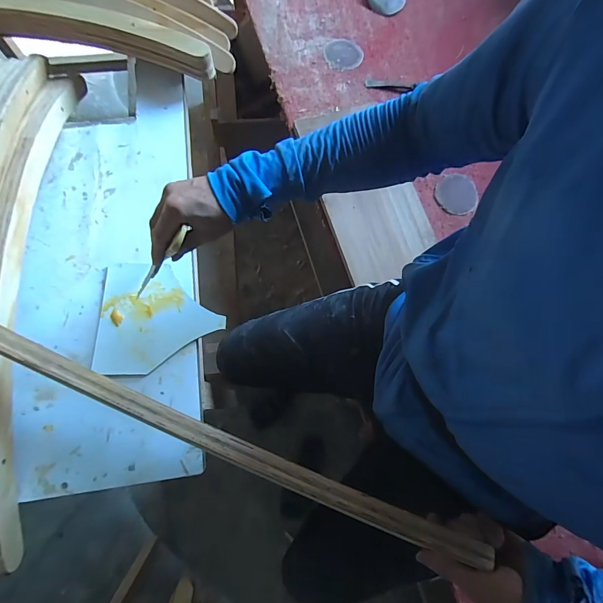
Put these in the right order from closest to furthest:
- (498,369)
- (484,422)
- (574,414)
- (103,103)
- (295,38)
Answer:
(574,414) → (498,369) → (484,422) → (295,38) → (103,103)

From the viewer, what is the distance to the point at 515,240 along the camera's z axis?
8.70 inches

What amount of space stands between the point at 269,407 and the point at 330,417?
8.22 inches

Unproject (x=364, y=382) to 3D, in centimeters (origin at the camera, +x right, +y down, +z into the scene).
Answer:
(9.7, 12.4, 53.4)

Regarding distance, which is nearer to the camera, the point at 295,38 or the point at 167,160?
the point at 167,160

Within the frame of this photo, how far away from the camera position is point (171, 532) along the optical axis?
1.165 metres

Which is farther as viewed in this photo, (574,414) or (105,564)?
(105,564)

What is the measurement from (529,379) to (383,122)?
29.9cm

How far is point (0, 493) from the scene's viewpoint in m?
0.472

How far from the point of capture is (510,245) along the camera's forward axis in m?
0.227

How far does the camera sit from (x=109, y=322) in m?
0.559

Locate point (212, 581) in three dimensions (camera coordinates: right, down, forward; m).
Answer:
(-0.291, 0.917, 1.146)

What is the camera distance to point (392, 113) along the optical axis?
0.383 m

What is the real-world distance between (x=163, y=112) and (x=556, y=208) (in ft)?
2.320

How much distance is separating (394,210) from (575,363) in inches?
22.60

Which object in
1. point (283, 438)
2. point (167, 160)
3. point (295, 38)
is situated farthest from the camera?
point (283, 438)

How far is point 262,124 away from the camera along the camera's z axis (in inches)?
40.55

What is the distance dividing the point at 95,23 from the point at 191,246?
1.806 feet

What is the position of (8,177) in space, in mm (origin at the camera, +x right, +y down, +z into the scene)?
(-457, -193, 547)

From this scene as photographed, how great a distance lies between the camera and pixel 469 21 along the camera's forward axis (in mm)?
923

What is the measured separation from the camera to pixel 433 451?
0.412 meters

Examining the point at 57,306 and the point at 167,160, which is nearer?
the point at 57,306

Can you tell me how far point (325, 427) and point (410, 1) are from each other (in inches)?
49.63
